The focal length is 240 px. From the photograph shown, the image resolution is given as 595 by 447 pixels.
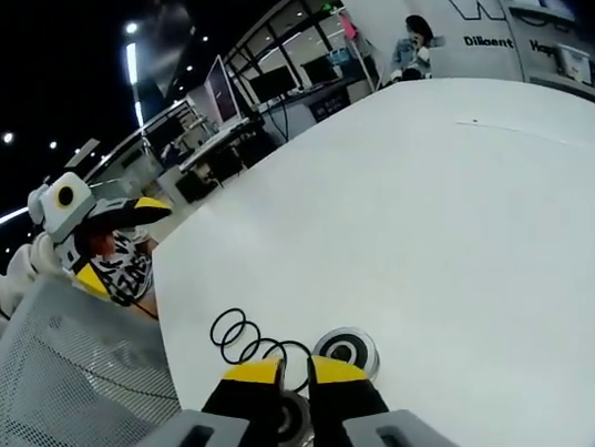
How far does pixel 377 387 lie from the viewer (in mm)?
111

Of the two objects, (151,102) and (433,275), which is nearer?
(433,275)

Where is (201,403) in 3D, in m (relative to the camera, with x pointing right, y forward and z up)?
(-0.081, 0.143, -0.150)

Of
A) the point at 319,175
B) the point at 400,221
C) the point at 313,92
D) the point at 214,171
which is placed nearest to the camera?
the point at 400,221

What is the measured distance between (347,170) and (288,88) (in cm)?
264.5

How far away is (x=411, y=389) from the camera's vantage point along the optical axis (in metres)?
0.100

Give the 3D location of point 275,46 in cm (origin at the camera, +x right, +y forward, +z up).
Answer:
(-34.8, 337.7, 326.2)

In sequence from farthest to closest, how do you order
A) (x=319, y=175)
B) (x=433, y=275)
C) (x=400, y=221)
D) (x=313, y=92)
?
(x=313, y=92) → (x=319, y=175) → (x=400, y=221) → (x=433, y=275)

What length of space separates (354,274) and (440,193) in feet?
0.440

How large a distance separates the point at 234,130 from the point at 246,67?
185.61 inches

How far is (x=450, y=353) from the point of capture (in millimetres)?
105

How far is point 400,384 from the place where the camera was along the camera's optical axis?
10.6 centimetres

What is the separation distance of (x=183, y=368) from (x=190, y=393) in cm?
3.3

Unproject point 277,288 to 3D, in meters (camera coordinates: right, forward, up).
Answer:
(-0.019, 0.219, -0.063)

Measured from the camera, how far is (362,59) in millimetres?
2012

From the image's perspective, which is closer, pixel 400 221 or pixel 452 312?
pixel 452 312

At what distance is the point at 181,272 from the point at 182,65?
67.2 centimetres

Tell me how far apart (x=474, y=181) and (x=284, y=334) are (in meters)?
0.255

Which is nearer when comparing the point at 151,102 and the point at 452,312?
the point at 452,312

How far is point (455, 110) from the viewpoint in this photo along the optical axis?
38.4 centimetres

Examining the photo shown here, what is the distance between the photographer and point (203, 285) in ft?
0.920

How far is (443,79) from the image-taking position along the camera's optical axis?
68.4 centimetres

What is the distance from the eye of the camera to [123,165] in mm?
4378
